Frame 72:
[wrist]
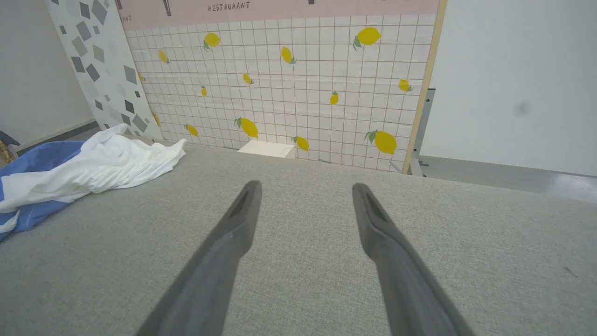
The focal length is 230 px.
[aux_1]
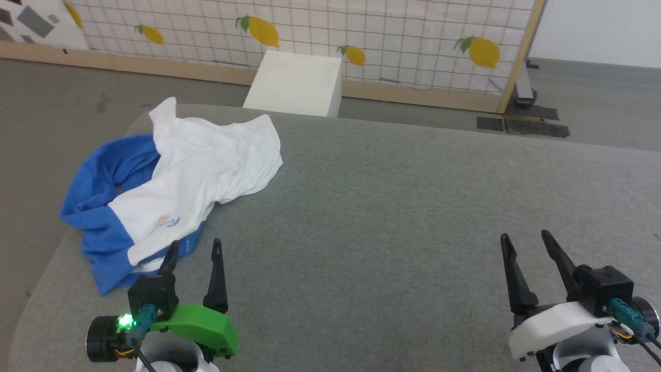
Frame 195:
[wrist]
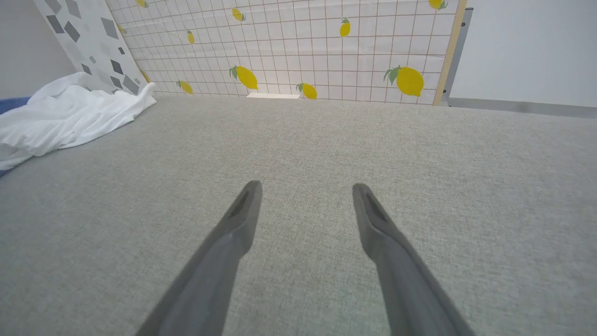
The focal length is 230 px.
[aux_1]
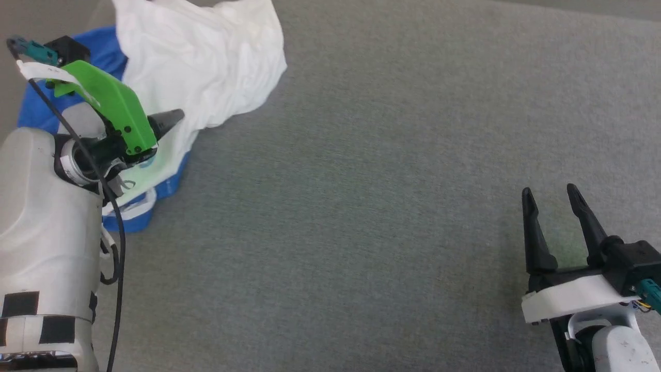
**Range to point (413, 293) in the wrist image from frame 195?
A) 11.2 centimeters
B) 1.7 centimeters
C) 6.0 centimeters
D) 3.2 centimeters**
C

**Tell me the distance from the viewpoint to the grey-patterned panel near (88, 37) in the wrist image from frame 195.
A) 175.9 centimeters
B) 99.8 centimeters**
B

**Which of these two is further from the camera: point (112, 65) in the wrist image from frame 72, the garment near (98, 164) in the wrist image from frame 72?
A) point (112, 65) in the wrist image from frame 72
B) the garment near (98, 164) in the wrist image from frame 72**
A

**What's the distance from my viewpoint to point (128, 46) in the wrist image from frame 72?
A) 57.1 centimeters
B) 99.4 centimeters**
B

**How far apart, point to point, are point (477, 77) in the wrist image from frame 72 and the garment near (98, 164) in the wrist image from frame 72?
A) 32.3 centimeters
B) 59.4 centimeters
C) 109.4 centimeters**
C

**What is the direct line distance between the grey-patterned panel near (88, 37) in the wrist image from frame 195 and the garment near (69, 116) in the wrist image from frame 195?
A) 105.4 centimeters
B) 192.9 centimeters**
A

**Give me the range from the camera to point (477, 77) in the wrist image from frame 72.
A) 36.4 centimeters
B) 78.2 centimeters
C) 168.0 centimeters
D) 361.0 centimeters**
B

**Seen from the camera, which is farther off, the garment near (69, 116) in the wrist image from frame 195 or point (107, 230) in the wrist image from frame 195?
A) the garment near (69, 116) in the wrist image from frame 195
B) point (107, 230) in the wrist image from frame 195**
A

